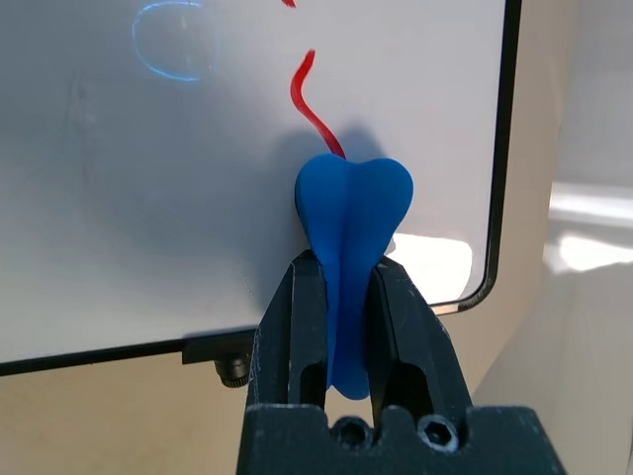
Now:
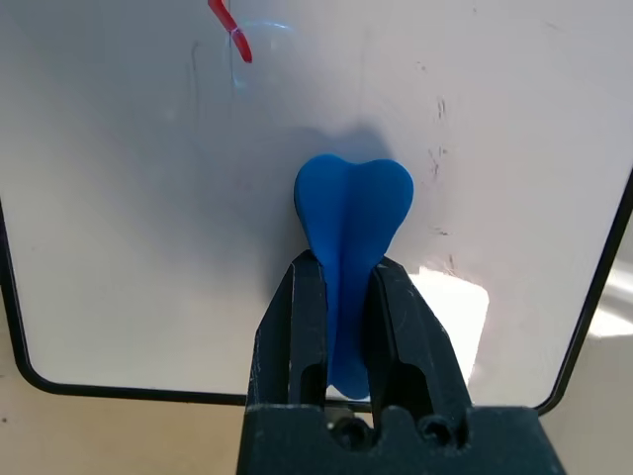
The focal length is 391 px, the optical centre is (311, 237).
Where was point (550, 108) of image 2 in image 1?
out of view
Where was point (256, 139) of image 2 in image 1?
[145, 80]
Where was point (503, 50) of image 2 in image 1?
out of view
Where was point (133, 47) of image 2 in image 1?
out of view
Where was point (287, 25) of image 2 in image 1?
out of view
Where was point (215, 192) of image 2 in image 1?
[114, 151]
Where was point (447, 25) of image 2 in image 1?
out of view
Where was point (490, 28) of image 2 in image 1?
out of view
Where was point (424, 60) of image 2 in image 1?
out of view
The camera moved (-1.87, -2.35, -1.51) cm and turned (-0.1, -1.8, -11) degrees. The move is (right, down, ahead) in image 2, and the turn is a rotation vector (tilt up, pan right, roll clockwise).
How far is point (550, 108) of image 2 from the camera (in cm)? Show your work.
In image 1: out of view, so can't triangulate
Depth ≈ 13.6 cm
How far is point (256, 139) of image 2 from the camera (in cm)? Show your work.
In image 1: (145, 80)
Lens distortion: small
Corrected for the turn = (145, 80) rotated by (0.1, 1.8, 11) degrees = (192, 54)
Parallax in y = 54 - 139 = -85 px
Pixels from centre = 54 - 237 = -183 px
Depth = (focal length · move down - pixels from centre · move ahead) / parallax = (391 · (-2.35) - (-183) · (-1.51)) / (-85) = (-918.85 - 276.33) / (-85) = -1195.18 / (-85) = 14.1 cm
